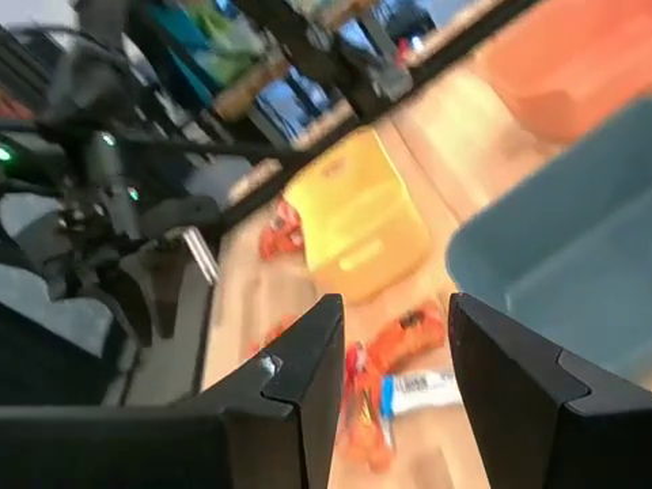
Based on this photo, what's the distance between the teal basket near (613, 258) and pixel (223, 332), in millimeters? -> 469
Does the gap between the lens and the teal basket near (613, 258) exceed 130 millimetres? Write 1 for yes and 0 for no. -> 1
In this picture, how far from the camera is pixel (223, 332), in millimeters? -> 604
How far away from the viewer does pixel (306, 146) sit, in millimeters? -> 778
